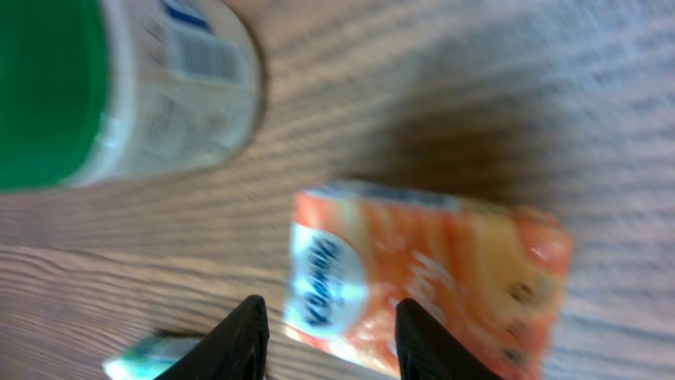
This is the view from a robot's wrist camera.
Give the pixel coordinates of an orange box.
[443, 276]
